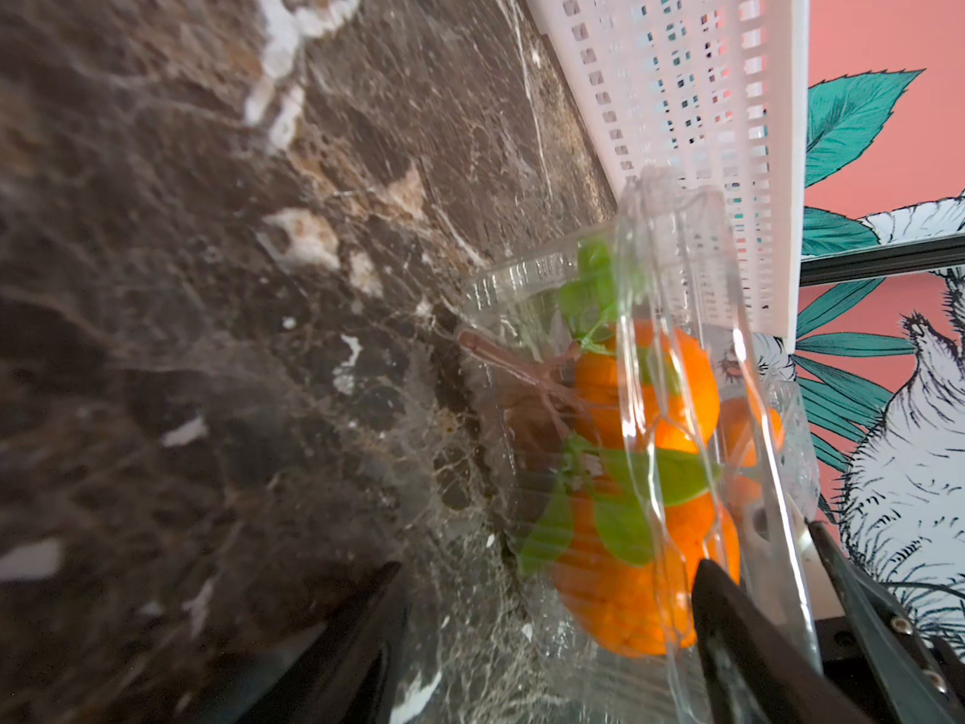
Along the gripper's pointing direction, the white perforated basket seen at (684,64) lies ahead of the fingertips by 0.165 metres.
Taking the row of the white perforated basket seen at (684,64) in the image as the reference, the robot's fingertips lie below it.
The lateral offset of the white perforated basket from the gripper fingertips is 0.066 metres right.
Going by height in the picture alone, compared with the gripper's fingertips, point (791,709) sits lower.
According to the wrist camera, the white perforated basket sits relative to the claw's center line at 0.111 metres up.
